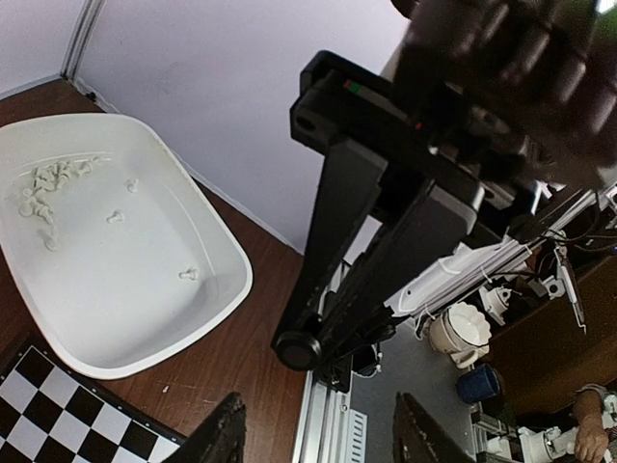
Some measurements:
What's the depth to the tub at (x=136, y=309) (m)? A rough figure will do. Its depth is about 0.35 metres.
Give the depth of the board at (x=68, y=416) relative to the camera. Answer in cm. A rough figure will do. That's 21 centimetres.
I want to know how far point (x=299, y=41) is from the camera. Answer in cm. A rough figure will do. That's 48 centimetres.
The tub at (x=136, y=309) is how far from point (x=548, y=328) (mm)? Around 2828 millimetres, point to point.
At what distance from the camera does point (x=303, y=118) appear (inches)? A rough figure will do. I'd say 4 inches.
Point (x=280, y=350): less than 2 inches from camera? no
